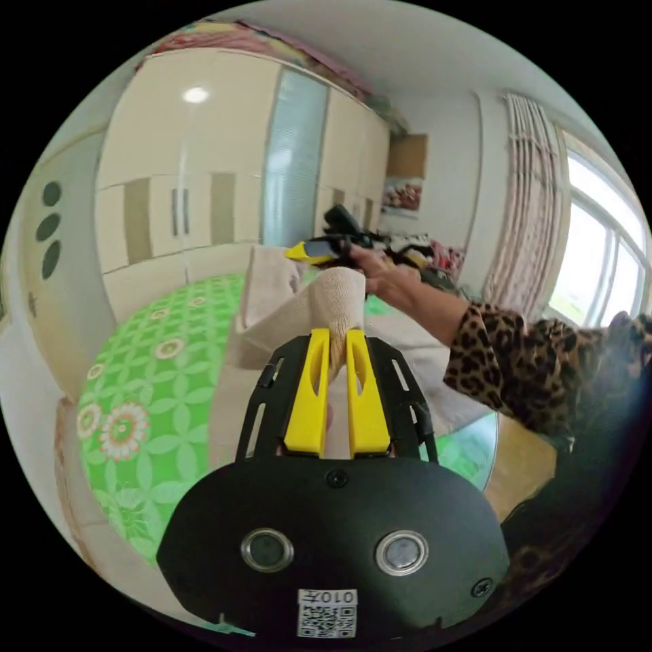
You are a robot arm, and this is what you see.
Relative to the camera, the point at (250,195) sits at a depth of 3.1 feet.
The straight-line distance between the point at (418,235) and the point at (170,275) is 6.6 feet.
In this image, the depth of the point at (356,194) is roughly 5.1 feet.
